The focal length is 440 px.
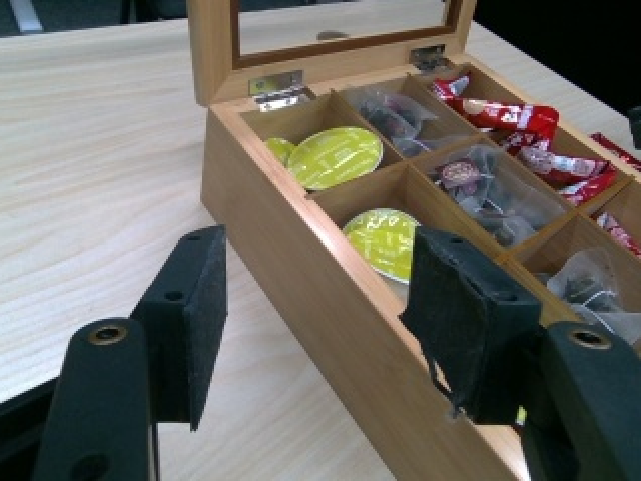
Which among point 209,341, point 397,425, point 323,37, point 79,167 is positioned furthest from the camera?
point 323,37

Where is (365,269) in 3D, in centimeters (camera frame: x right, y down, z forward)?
(1.8, 1.2, 18.4)

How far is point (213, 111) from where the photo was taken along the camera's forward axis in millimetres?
229

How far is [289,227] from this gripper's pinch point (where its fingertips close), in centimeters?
9.4

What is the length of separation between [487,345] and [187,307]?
0.051m

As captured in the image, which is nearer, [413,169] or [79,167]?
[413,169]

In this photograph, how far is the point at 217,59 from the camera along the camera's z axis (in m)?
0.222

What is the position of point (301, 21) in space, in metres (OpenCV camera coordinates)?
(-0.022, -0.251, 0.495)

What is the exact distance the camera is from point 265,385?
218 mm

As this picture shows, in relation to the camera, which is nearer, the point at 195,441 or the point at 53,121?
the point at 195,441

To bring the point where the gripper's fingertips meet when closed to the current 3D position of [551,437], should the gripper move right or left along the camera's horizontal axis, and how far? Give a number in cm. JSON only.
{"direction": "right", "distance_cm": 3.6}

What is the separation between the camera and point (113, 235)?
9.81 inches

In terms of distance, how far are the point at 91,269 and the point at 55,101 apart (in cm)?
16.2

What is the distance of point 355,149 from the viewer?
0.241m

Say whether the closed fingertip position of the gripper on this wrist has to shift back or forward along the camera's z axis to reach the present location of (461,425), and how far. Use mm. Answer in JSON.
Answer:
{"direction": "forward", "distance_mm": 44}

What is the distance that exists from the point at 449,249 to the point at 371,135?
0.166 metres

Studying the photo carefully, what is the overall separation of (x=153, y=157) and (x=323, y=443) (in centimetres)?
21.6

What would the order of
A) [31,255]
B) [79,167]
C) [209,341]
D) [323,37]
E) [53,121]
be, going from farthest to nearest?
[323,37] → [53,121] → [79,167] → [31,255] → [209,341]

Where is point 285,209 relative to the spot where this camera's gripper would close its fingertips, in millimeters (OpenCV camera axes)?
(-16, -22, 90)

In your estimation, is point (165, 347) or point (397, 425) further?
point (397, 425)

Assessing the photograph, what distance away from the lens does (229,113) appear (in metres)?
0.230

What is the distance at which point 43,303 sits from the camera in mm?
212

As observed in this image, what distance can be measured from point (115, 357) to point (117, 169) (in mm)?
255

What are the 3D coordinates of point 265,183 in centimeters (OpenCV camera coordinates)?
(-2.7, -2.8, 21.0)

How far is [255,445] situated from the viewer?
7.82 inches

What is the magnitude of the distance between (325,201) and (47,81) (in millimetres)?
264

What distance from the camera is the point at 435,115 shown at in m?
0.294
